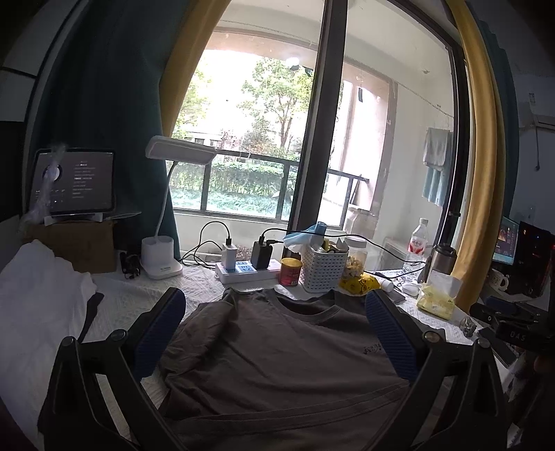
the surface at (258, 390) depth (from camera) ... 0.23 metres
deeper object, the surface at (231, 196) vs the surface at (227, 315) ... the surface at (231, 196)
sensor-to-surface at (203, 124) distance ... 1.79 metres
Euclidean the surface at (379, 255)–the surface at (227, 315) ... 2.30 metres
